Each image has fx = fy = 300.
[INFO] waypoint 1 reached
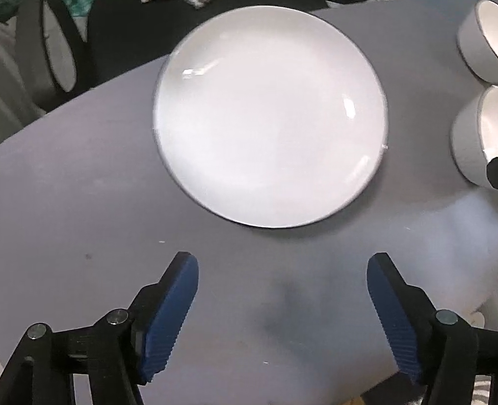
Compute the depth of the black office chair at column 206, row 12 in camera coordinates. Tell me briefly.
It's roughly 453 mm from the lens.
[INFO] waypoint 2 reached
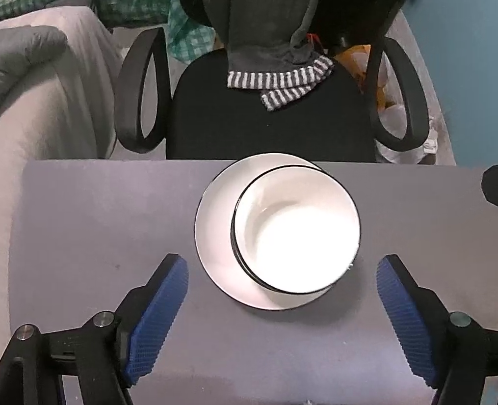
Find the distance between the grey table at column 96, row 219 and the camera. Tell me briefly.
Estimated at 344 mm.
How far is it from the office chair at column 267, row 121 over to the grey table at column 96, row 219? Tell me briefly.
424 mm
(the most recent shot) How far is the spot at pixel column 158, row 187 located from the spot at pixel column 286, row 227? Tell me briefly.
Roughly 183 mm.
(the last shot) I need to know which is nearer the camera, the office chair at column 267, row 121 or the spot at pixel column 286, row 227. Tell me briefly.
Pretty sure it's the spot at pixel column 286, row 227.
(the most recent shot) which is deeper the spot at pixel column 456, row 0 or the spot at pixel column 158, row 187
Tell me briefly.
The spot at pixel column 456, row 0 is deeper.
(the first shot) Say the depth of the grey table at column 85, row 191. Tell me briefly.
It's 232 mm away.
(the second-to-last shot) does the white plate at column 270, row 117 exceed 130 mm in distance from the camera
Yep
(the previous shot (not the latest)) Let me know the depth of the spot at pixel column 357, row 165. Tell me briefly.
It's roughly 209 mm from the lens.
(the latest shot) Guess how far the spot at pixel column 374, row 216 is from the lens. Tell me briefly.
Estimated at 364 mm.
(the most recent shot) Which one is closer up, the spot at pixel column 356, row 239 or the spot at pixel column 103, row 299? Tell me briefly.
The spot at pixel column 356, row 239, I think.
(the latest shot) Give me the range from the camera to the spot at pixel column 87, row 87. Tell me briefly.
About 839 mm from the camera.
